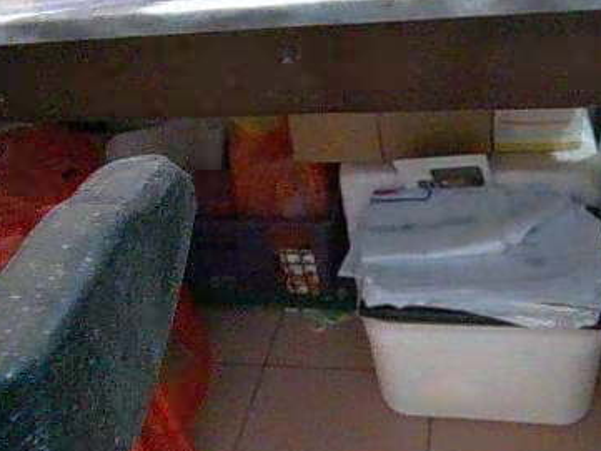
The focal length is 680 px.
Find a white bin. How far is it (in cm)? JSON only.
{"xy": [505, 373], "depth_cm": 90.2}
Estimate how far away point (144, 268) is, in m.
0.080
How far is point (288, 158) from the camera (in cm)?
109.1
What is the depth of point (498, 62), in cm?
44.6
